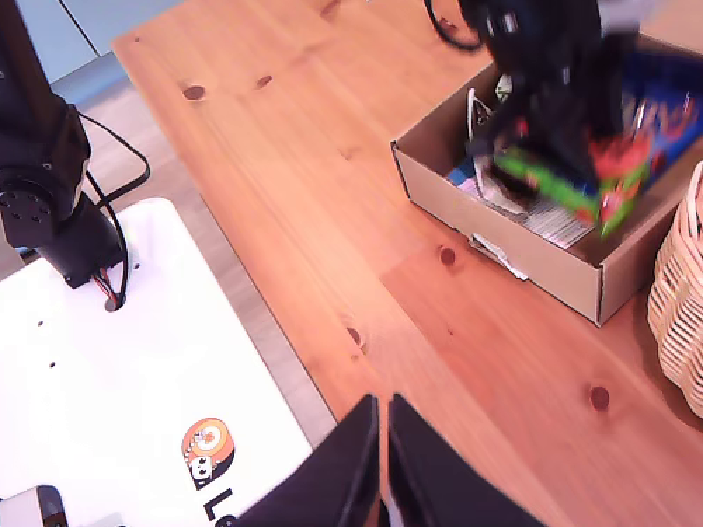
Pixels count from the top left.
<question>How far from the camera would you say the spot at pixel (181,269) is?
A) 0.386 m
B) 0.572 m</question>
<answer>B) 0.572 m</answer>
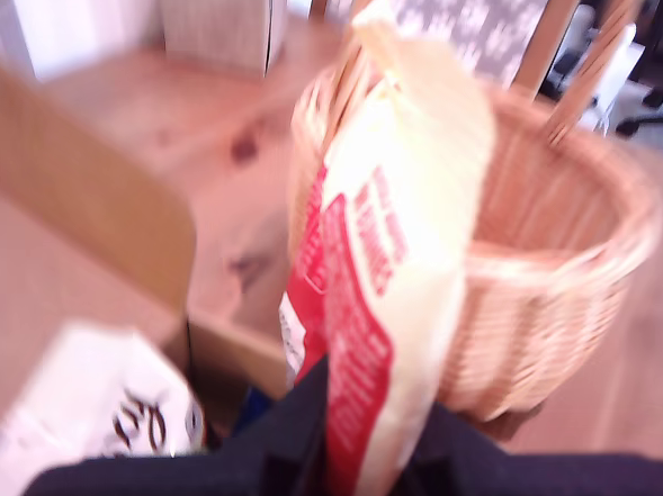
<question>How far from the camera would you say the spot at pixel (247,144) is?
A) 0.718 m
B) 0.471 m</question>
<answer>B) 0.471 m</answer>
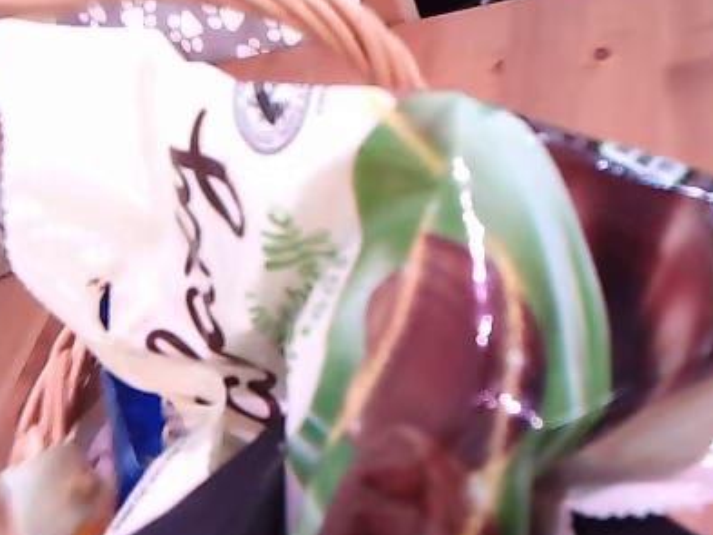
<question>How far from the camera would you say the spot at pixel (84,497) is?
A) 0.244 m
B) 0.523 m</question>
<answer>A) 0.244 m</answer>
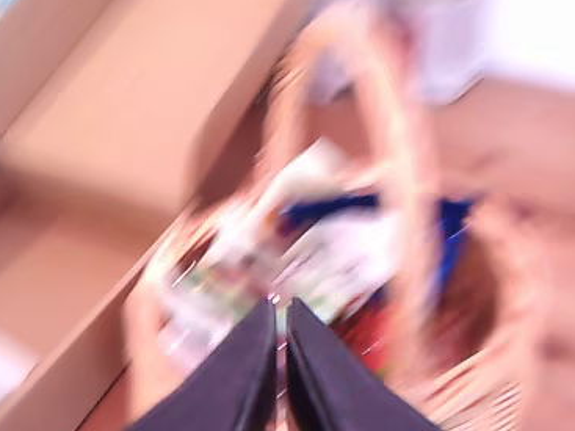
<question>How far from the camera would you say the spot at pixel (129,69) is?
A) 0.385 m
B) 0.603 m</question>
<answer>B) 0.603 m</answer>
